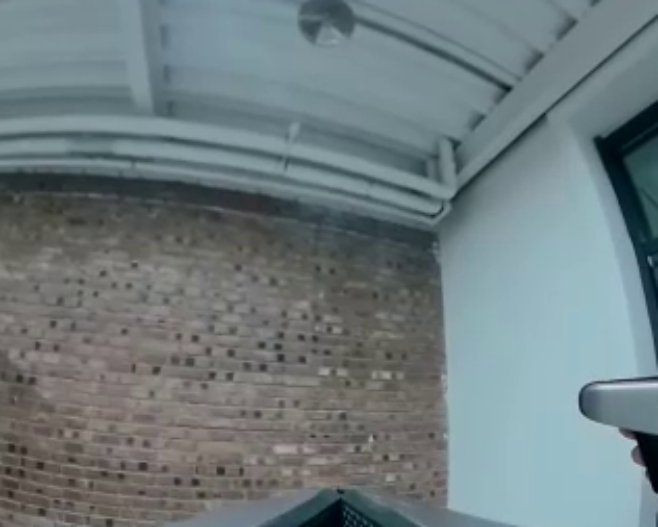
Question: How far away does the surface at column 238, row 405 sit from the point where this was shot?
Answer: 1344 mm

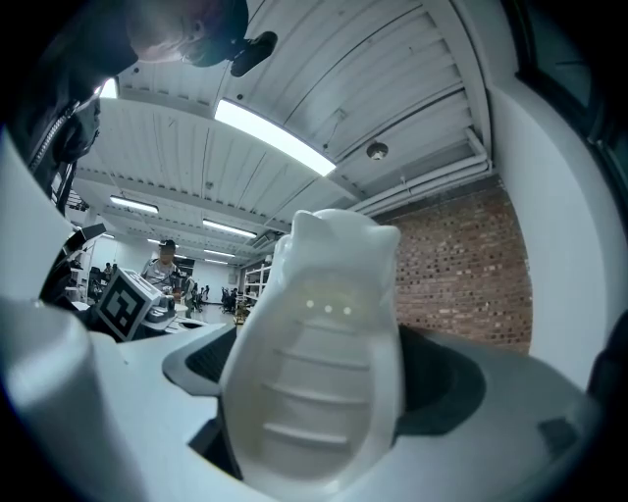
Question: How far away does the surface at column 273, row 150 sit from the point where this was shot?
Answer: 1465 mm

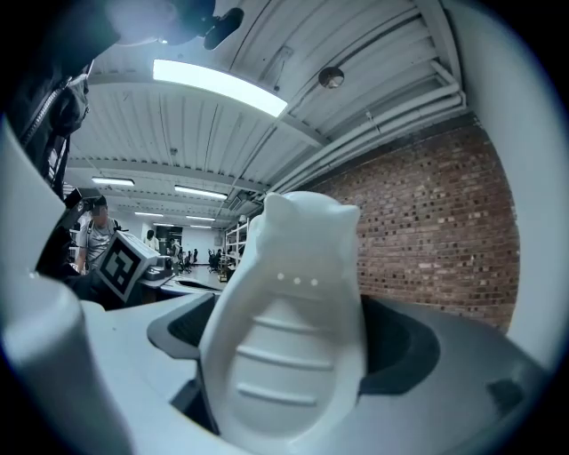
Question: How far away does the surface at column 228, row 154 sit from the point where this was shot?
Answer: 1952 mm

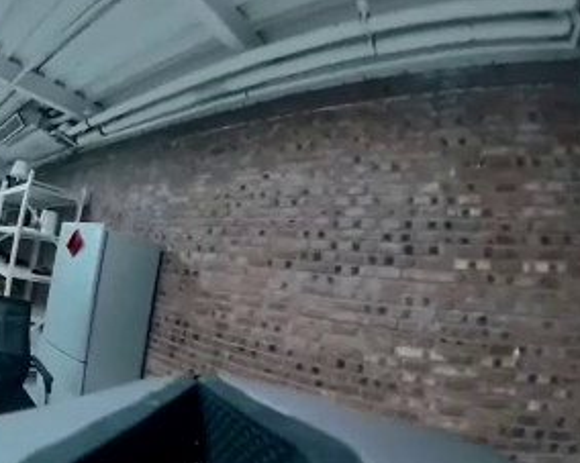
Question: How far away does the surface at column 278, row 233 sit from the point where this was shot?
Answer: 1731 mm

